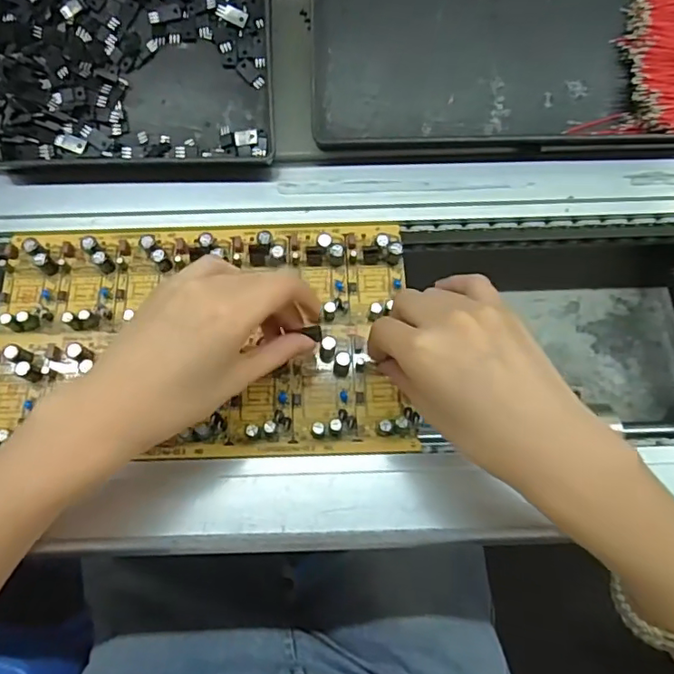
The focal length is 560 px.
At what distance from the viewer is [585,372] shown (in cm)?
47.0

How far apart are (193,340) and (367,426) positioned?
13.9cm

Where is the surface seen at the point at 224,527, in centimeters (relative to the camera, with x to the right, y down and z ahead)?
(-6.3, 10.3, 31.8)

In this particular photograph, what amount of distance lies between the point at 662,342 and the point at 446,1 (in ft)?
1.061

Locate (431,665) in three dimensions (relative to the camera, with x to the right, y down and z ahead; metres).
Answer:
(0.072, 0.254, 0.474)

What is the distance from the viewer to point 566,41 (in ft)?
1.262

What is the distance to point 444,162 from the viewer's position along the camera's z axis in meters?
0.387

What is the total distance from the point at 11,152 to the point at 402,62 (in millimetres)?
276

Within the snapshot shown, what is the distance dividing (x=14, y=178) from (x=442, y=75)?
312 mm

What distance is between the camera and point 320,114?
379mm

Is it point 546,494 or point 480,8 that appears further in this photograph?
point 480,8

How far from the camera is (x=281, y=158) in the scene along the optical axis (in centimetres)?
37.8

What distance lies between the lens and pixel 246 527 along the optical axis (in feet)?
1.042

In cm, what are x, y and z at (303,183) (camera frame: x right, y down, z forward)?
(-2.4, -10.7, 37.7)

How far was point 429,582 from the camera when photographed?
482 millimetres

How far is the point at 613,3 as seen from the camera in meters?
0.382

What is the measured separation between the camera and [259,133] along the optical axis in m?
0.369

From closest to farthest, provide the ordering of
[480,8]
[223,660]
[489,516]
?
[489,516]
[480,8]
[223,660]

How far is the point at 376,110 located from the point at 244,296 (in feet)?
0.668

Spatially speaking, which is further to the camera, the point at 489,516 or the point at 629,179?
the point at 629,179

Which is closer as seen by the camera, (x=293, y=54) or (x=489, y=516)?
(x=489, y=516)

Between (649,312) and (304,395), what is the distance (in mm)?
318

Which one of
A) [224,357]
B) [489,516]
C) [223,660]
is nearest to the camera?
[224,357]
